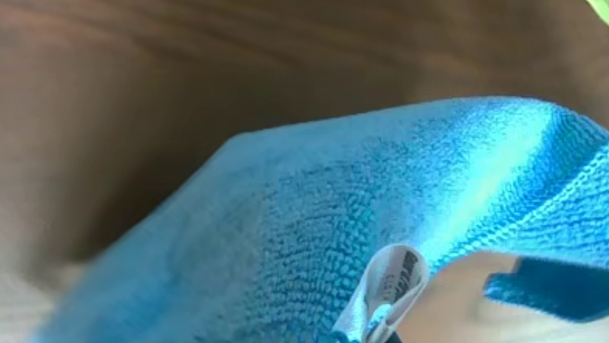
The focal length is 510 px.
Measure the surface at [146, 202] to the surface at [47, 14], straight line. Answer: I'd say 12 cm.
how far away is the surface at [146, 202] from the camera in this shot Answer: The depth is 32 cm.
Please report the distance between the lens and the surface at [178, 180]. Answer: Roughly 33 cm from the viewpoint.
